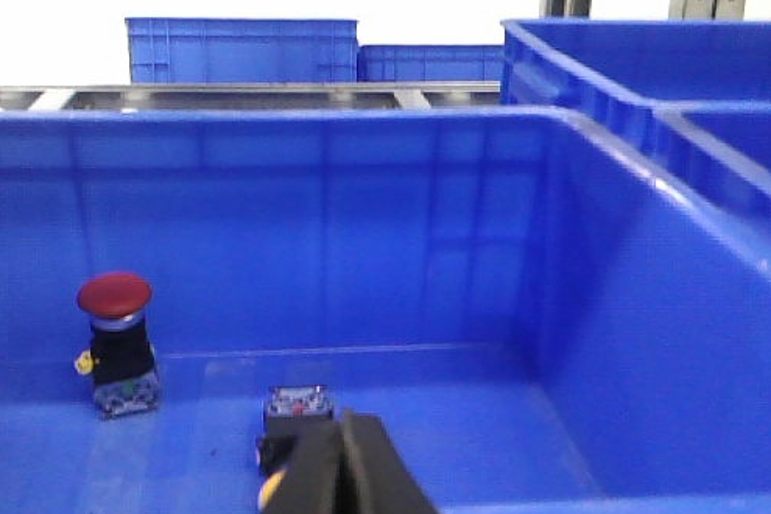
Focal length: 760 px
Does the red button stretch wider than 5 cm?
nope
